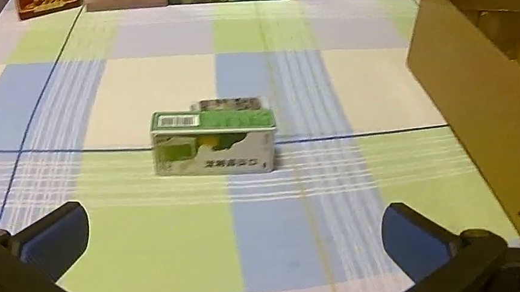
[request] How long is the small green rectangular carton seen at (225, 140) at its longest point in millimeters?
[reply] 114
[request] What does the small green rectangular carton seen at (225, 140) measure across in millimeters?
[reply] 63
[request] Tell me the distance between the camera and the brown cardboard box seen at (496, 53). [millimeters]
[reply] 392
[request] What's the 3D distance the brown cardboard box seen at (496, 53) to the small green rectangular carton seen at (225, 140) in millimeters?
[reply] 282
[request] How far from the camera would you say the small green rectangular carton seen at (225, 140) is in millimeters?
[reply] 418
